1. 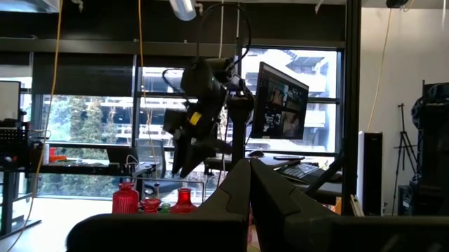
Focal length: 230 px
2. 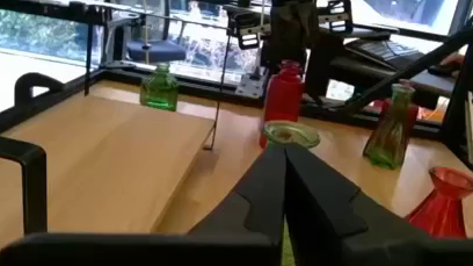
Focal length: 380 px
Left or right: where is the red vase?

right

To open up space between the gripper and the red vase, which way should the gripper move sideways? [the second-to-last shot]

right

